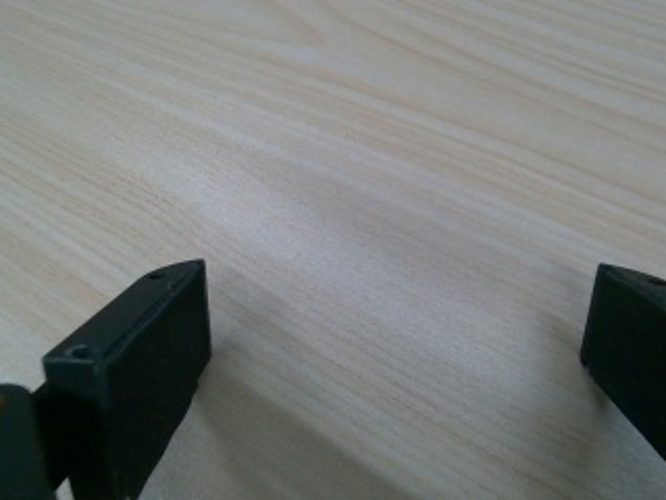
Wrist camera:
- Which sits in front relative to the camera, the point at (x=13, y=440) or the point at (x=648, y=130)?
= point at (x=13, y=440)
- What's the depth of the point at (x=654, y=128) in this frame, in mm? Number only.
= 130
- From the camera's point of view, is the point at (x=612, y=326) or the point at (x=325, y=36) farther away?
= point at (x=325, y=36)
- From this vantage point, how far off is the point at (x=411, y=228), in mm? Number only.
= 118
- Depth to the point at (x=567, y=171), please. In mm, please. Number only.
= 124
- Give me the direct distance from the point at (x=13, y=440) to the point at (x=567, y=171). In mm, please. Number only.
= 132
